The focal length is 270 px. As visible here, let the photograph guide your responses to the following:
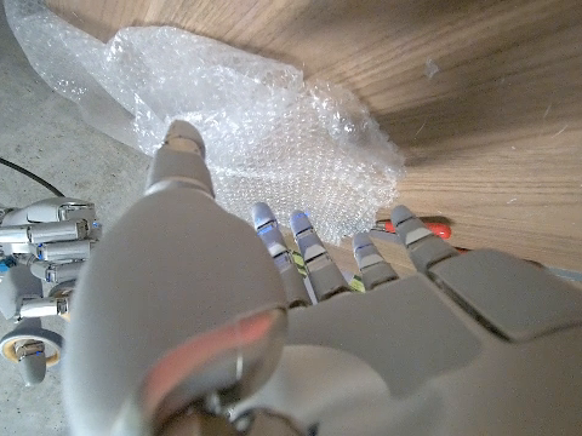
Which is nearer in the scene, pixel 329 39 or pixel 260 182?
pixel 329 39

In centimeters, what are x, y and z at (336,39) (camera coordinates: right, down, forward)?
(2.9, -10.4, 17.4)

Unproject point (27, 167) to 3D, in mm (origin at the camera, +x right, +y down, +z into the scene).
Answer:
(-696, -122, 704)

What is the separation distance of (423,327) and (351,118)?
0.523ft

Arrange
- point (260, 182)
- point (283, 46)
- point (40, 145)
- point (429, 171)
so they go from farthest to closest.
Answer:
point (40, 145) → point (260, 182) → point (429, 171) → point (283, 46)

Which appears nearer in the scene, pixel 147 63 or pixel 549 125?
pixel 549 125

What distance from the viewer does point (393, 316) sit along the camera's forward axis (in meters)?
0.06

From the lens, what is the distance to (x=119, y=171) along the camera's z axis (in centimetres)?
82.7

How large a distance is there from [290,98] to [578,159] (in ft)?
0.57

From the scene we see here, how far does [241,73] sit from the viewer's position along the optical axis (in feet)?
0.64

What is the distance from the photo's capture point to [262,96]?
0.636 ft

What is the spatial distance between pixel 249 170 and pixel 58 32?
11.02 inches

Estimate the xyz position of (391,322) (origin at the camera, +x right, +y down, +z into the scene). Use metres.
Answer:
(0.024, 0.023, 0.063)

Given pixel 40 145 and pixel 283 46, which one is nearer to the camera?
pixel 283 46

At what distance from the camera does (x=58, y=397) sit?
804 mm

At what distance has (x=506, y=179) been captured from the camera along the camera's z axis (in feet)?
0.63

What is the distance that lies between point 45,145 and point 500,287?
984 mm

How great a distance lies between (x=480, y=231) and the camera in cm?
25.8

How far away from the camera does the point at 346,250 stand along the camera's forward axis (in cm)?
55.6

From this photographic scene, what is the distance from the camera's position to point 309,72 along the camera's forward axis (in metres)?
0.21

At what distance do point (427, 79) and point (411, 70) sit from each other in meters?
0.01

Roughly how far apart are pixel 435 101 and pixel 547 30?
0.188ft

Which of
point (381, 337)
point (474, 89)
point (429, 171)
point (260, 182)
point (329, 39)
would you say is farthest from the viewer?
point (260, 182)
